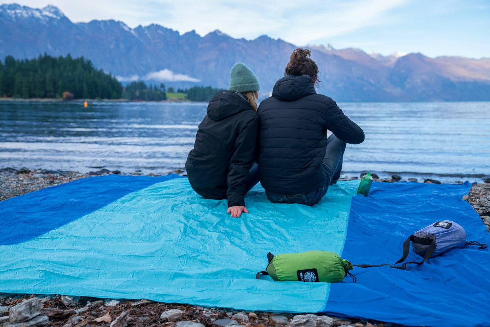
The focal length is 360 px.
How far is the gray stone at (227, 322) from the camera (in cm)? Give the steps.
Opposite edges: (213, 324), (236, 321)
Real span ~ 16.9 cm
Apparent span = sqrt((236 - 213)**2 + (324 - 321)**2) = 23 px
Distance from the camera = focal length * real span / apparent span = 360 * 16.9 / 23 = 264.5 cm
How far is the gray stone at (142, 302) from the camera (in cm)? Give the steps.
Opposite edges: (130, 304), (151, 301)
Real span ~ 16.8 cm
Apparent span = sqrt((151 - 130)**2 + (304 - 301)**2) = 21 px
Distance from the camera = focal length * real span / apparent span = 360 * 16.8 / 21 = 288.0 cm
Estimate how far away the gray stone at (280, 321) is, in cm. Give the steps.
Opposite edges: (270, 319), (288, 319)
Real span ~ 13.4 cm
Apparent span = 288 - 270 = 18 px
Distance from the camera = focal length * real span / apparent span = 360 * 13.4 / 18 = 268.0 cm
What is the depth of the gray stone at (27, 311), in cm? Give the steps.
Opposite edges: (9, 315), (42, 305)
Real span ~ 25.1 cm
Apparent span = sqrt((42 - 9)**2 + (315 - 305)**2) = 34 px
Distance from the camera = focal length * real span / apparent span = 360 * 25.1 / 34 = 265.8 cm
